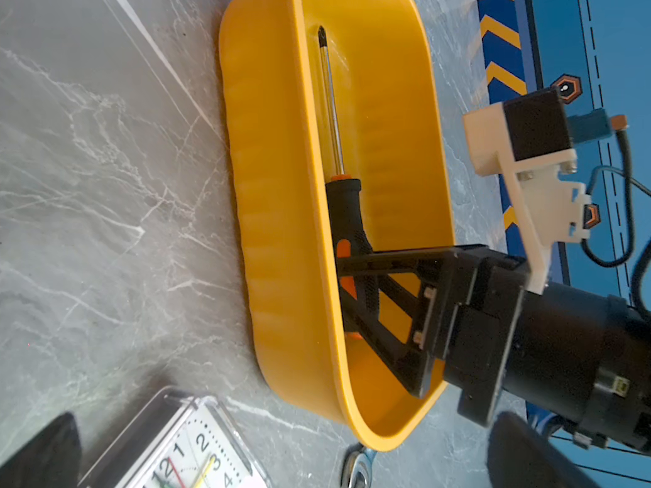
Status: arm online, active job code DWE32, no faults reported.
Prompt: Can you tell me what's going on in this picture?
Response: A black robotic gripper reaches into a yellow container holding a screwdriver, on a grey marbled surface with a clock and part of a metal tool nearby.

Prompt: Sideways distance, fingertips to the bin seen at column 274, row 193? Use m.
Response: left: 0.005 m

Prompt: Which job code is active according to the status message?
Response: Job code DWE32

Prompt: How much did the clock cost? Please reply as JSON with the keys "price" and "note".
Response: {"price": null, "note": "The photo doesn't show what the clock cost, so I can't tell."}

Prompt: Let me know the depth of the bin seen at column 274, row 193. Use m.
Response: 0.199 m

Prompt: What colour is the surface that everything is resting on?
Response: The surface is grey with pale, marble-like veins.

